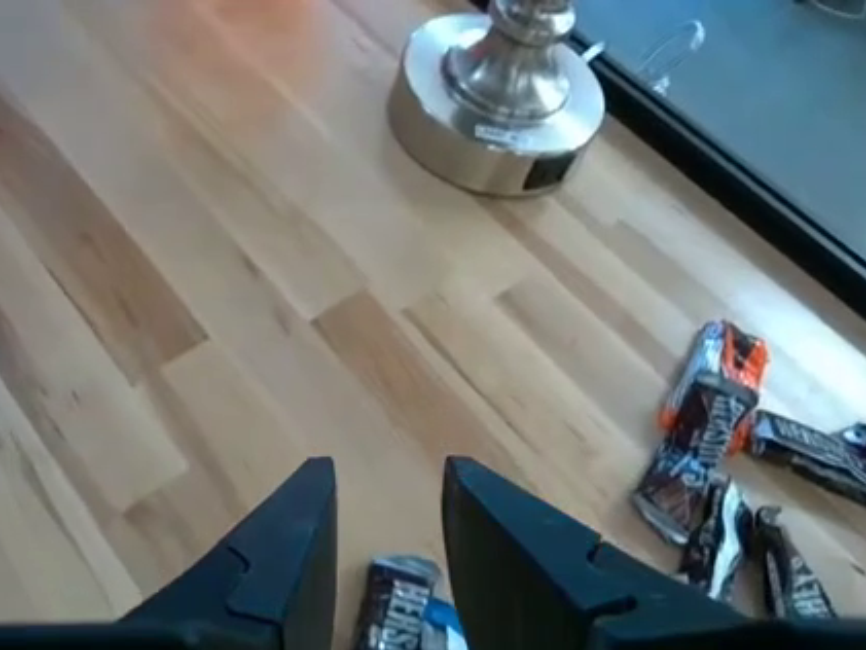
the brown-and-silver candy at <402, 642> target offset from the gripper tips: 1 cm right; 13 cm down; 11 cm forward
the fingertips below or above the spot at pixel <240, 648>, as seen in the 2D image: above
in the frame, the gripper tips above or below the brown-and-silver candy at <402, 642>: above
